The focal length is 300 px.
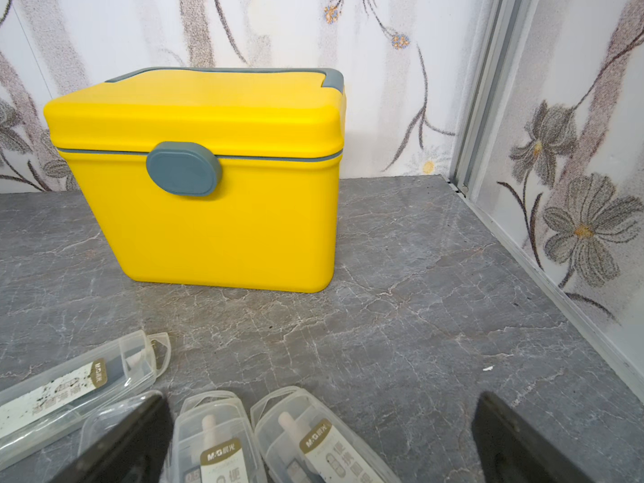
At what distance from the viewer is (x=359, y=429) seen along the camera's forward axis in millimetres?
194

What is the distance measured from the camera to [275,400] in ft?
0.670

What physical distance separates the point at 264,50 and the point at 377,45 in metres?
0.147

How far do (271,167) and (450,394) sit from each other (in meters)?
0.187

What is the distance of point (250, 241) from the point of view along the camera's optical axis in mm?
242

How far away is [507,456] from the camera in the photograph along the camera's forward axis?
0.261ft

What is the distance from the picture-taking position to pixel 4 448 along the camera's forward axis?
17.5 centimetres

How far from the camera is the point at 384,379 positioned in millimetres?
218

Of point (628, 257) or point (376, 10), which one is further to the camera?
point (376, 10)

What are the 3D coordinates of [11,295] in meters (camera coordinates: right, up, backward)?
(-0.293, -0.047, -0.281)

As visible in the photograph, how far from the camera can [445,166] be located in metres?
0.492

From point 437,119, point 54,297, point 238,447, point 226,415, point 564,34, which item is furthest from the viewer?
point 437,119

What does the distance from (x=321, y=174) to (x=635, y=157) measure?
0.291 m

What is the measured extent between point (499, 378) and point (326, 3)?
1.362 ft

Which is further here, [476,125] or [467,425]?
[476,125]

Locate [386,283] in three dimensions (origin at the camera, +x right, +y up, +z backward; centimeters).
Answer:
(6.1, -3.7, -29.3)

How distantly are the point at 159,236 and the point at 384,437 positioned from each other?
0.212 metres

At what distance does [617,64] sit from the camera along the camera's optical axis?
289mm

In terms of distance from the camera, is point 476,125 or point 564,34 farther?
point 476,125

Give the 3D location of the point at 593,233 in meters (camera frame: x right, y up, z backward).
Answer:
(0.279, 0.008, -0.320)

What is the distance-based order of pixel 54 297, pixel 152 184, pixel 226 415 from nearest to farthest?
pixel 226 415, pixel 152 184, pixel 54 297

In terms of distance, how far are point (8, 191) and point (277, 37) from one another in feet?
1.490

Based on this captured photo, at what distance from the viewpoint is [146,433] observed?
0.086 meters
